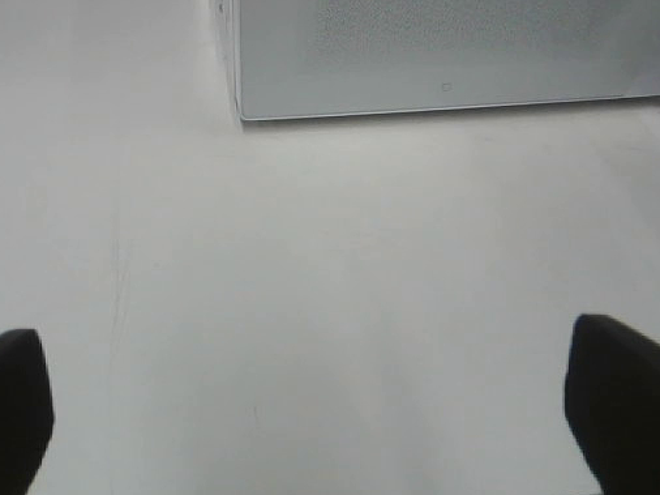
range to the spot at (562, 102) (m):
0.556
the spot at (612, 50) depth estimate (m):
0.496
the spot at (165, 77) observed depth (m):
0.550
depth to the spot at (16, 486) (m):
0.109
the spot at (386, 319) observed depth (m):
0.414
the spot at (281, 261) camera depth (m):
0.437
measured depth of the spot at (544, 354) (m):
0.406
